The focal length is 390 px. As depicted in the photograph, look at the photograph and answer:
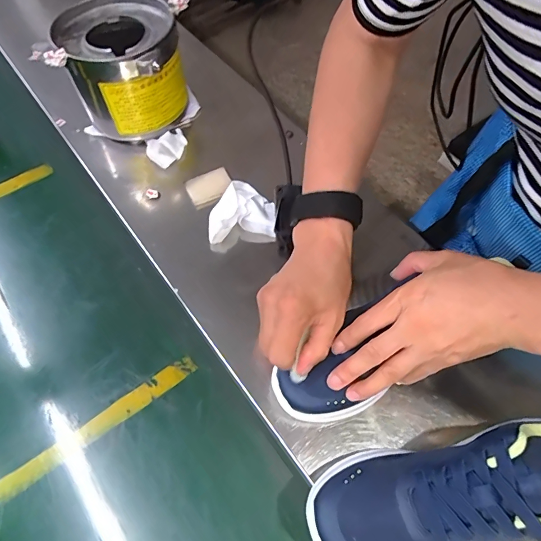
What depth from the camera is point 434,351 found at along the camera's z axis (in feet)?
0.909

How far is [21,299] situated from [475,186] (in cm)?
51.2

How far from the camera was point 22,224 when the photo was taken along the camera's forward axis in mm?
488

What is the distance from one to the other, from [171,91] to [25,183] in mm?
231

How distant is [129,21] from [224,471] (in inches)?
20.85

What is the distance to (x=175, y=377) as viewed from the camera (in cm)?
38.6

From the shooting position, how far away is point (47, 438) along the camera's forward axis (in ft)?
1.161

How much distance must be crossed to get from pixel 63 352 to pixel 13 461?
106 mm

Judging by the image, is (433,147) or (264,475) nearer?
(264,475)

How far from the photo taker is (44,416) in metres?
0.362

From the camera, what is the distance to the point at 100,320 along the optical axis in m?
0.411

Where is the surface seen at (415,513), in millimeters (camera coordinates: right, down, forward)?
(98, 166, 259)

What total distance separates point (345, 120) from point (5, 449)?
1.414 feet

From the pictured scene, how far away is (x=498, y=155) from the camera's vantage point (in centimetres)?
38.7

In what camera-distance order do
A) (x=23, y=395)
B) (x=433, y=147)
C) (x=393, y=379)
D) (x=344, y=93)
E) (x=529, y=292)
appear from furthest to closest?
(x=433, y=147), (x=23, y=395), (x=344, y=93), (x=393, y=379), (x=529, y=292)

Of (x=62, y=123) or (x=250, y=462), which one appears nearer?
(x=250, y=462)

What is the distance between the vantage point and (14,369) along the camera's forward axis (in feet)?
1.284

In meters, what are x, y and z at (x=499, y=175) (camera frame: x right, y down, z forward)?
(0.221, -0.091, 0.386)

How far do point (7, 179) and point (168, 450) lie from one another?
0.417m

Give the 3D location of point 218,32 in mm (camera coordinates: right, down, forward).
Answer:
(-233, -1056, 1756)

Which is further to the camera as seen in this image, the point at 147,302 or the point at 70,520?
the point at 147,302

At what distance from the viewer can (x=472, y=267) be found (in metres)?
0.282

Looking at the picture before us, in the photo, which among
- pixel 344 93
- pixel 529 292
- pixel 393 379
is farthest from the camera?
pixel 344 93
